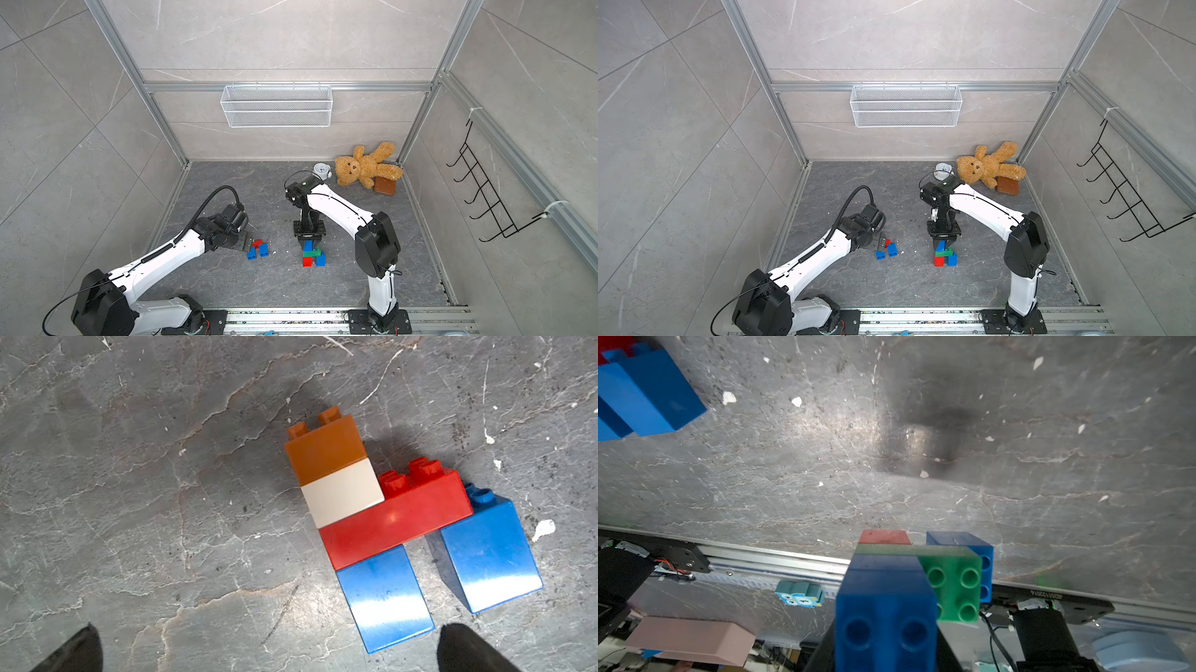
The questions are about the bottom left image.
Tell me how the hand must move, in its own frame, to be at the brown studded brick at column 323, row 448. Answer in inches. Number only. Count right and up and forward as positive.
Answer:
(+0.8, +1.0, +2.8)
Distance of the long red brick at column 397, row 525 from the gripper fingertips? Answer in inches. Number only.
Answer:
3.0
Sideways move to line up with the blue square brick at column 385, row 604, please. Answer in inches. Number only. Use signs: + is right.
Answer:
+1.9
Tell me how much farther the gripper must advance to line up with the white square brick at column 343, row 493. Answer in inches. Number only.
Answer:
2.5
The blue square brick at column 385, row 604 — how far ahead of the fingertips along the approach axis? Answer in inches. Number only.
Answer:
1.8
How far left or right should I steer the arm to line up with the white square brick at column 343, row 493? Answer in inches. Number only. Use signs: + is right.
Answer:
+1.2
